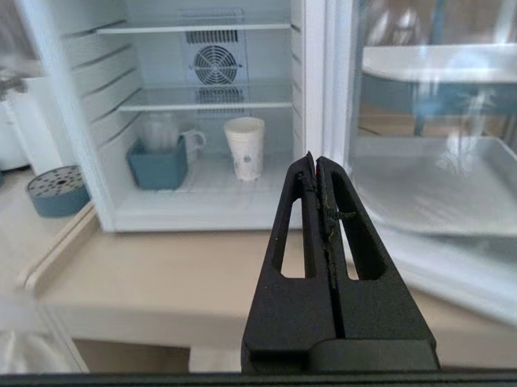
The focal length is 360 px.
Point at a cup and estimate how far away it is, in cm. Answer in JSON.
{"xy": [243, 127], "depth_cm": 67.0}
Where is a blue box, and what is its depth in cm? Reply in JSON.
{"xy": [159, 169], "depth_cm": 63.3}
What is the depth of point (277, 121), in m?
0.75
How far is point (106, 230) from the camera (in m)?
0.63
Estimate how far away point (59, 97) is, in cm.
50.5
